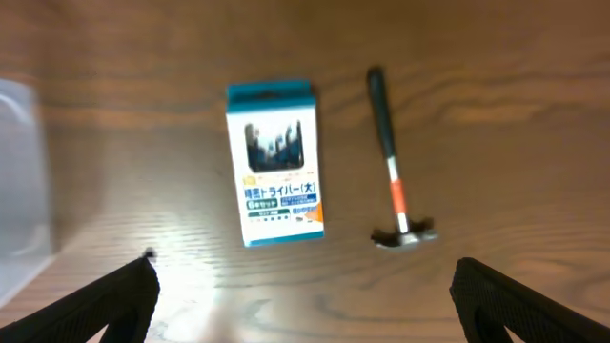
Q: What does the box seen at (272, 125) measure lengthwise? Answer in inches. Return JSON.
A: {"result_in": 5.9}
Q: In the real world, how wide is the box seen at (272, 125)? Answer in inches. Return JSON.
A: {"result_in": 3.0}
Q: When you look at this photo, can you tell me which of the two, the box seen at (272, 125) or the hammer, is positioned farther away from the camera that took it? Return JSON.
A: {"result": "hammer"}
